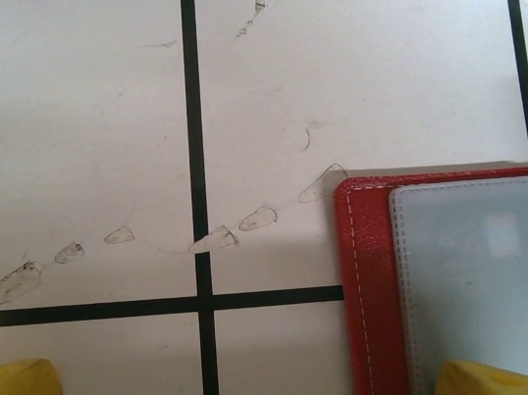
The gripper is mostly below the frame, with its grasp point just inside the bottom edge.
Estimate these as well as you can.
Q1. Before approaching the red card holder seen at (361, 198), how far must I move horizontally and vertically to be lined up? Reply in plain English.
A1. Go 1.2 inches to the right and 1.5 inches up.

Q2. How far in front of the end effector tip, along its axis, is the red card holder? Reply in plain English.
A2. Approx. 1.0 inches.

